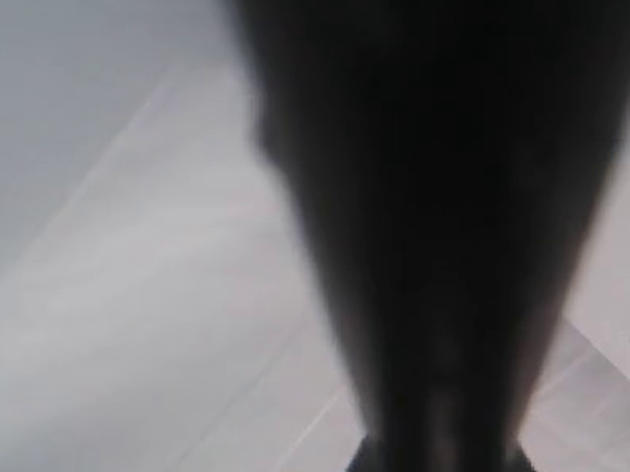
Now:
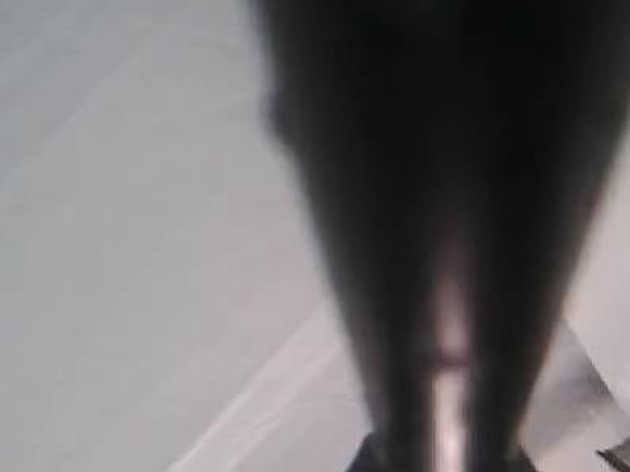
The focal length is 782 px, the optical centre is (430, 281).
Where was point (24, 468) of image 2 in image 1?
out of view
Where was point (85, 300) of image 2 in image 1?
out of view
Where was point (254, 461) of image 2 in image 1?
out of view
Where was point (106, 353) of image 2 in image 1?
out of view
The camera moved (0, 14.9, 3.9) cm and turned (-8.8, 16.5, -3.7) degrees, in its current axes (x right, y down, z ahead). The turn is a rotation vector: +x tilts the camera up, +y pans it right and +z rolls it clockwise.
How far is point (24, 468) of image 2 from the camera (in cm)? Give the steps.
In image 1: out of view, so can't triangulate
Depth ≈ 60.8 cm
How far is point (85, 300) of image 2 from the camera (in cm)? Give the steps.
In image 1: out of view, so can't triangulate
Depth ≈ 56.9 cm
